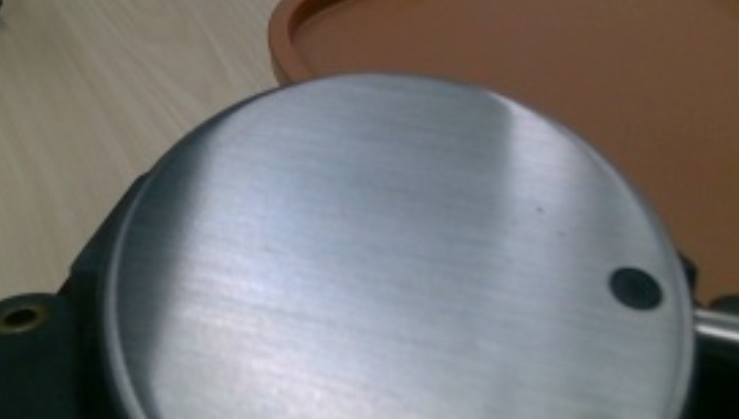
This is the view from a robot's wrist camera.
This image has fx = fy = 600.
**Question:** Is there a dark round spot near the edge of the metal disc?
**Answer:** Yes, there is a dark round spot near its right edge.

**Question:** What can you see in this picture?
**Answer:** A round, brushed metal disc with black parts around it fills much of the view, with an orange-brown tray-like object and a pale wood-grain surface behind it.

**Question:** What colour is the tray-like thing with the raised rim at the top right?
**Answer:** It is orange-brown.

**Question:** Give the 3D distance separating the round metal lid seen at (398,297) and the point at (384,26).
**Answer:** ~16.7 cm

